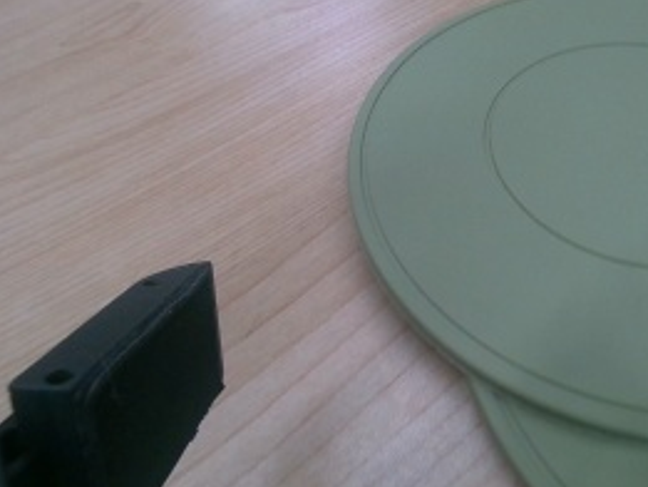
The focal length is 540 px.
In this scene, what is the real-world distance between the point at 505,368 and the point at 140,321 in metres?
0.08

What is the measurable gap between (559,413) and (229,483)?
0.07 m

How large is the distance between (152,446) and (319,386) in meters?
0.06

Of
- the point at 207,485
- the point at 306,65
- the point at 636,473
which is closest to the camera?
the point at 636,473

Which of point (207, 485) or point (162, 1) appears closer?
point (207, 485)

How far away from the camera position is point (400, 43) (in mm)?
199

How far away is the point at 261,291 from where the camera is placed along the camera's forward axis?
15.0 cm

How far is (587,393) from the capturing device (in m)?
0.11

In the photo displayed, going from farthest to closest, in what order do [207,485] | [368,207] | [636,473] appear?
1. [368,207]
2. [207,485]
3. [636,473]

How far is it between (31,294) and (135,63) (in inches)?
3.92

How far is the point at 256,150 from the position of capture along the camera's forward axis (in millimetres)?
180

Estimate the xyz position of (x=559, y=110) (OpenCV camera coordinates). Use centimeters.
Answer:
(6.9, -3.9, 15.0)

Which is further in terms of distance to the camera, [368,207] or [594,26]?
[594,26]

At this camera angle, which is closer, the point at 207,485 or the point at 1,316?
the point at 207,485

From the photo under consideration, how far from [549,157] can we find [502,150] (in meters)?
0.01

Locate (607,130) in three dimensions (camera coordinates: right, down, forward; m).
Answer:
(0.080, -0.032, 0.143)

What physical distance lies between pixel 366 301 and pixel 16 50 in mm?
186

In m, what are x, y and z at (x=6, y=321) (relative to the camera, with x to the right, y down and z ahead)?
(-0.086, 0.022, 0.159)

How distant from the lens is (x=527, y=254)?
12.7 cm

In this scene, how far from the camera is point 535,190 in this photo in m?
0.14

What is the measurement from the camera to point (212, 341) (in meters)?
0.09

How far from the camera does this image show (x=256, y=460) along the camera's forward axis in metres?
0.12

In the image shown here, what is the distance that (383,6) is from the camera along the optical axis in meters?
0.21
